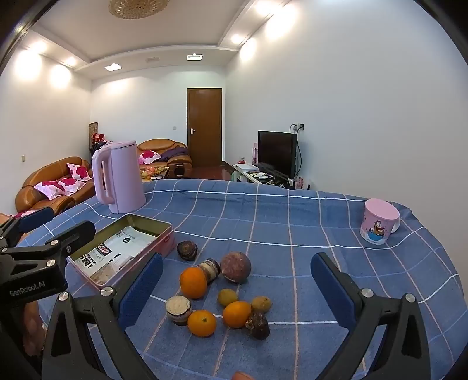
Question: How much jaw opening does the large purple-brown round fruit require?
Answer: Roughly 4.9cm.

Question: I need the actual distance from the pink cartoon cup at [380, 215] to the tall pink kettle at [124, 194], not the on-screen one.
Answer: Roughly 69.3cm.

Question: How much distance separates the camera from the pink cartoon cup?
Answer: Roughly 31.0cm.

